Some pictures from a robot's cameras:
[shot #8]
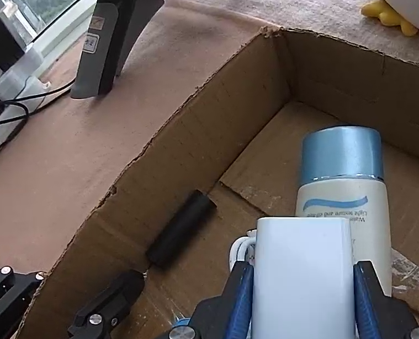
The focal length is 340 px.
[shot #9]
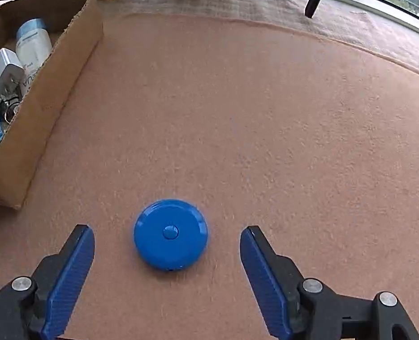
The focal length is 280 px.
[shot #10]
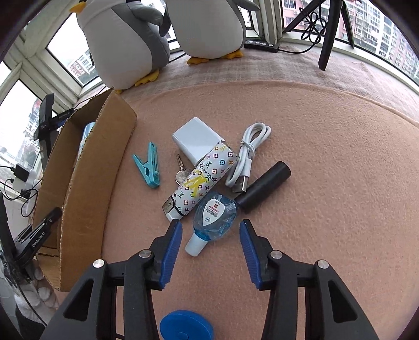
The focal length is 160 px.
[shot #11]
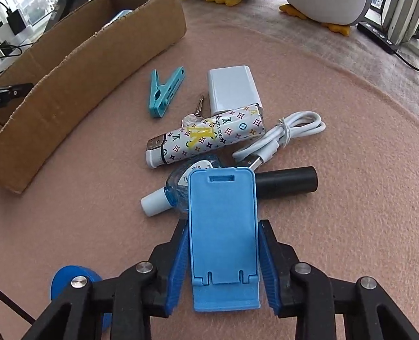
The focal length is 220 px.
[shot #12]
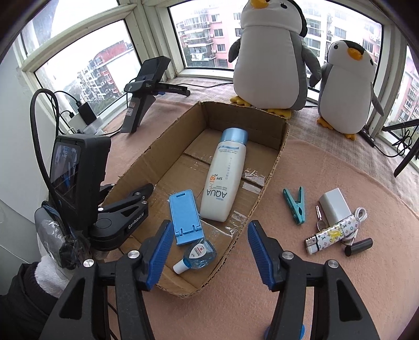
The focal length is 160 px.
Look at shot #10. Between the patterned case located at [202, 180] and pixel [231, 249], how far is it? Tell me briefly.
Best guess: 0.062 m.
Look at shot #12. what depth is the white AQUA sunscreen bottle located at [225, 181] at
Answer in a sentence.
It's about 0.210 m away.
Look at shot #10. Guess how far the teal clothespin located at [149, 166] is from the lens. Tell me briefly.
Around 0.162 m.
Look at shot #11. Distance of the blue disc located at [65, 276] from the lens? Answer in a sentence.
It's about 0.114 m away.
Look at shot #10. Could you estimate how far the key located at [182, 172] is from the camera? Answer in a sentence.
It's about 0.158 m away.
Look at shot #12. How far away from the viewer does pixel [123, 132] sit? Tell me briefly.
Looks like 0.345 m.
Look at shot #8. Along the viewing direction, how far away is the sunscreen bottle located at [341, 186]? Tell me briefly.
Maybe 0.148 m.
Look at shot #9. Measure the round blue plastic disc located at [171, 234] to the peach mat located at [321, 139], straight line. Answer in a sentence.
My estimate is 0.166 m.
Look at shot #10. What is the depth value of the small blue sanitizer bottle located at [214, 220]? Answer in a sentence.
The small blue sanitizer bottle located at [214, 220] sits about 0.120 m away.
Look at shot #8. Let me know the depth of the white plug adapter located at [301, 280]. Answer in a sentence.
The camera is 0.100 m from the white plug adapter located at [301, 280].
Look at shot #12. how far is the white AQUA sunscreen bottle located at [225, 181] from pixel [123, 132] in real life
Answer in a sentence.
My estimate is 0.293 m.
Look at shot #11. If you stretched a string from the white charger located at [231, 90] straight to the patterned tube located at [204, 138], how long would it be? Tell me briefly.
~0.043 m
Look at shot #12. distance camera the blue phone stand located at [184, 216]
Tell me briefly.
Somewhere near 0.213 m.
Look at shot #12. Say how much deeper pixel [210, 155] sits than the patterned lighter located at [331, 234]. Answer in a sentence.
It's 0.116 m deeper.
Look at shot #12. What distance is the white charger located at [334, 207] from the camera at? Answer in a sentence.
That's 0.171 m.
